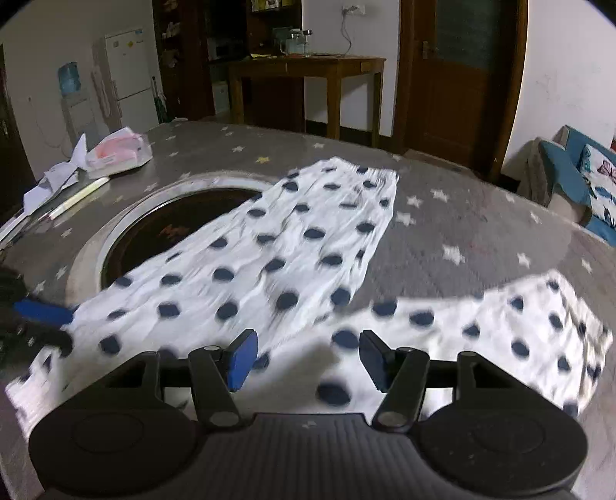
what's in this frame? A gripper with blue-tipped fingers is over a table with a star-patterned cover, where a white cloth with dark spots is spread out, with a room with furniture and a door behind it.
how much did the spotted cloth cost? can't tell from the photo
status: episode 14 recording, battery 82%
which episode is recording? episode 14
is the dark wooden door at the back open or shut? looks shut
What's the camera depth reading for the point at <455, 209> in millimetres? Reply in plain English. The picture puts the point at <455, 209> at a depth of 331mm.
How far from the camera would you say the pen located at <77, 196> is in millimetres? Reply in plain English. From where the picture was taken, the pen located at <77, 196> is about 388mm away.
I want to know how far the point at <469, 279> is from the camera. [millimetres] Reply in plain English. The camera is separated from the point at <469, 279> by 246mm.
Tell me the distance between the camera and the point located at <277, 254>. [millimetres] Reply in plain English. The camera sees the point located at <277, 254> at a depth of 266mm.
